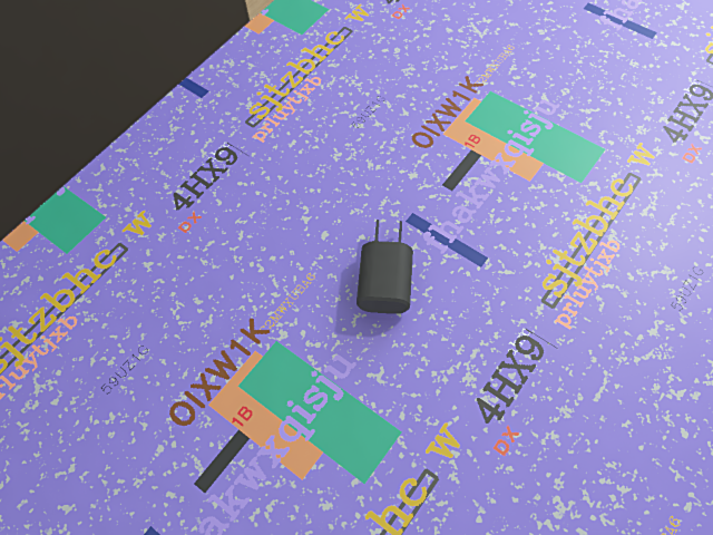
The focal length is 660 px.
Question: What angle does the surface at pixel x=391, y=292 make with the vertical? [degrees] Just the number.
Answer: 88

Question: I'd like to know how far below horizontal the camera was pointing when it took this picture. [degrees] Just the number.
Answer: 62

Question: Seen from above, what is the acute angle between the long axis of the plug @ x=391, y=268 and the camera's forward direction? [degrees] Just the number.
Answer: 9

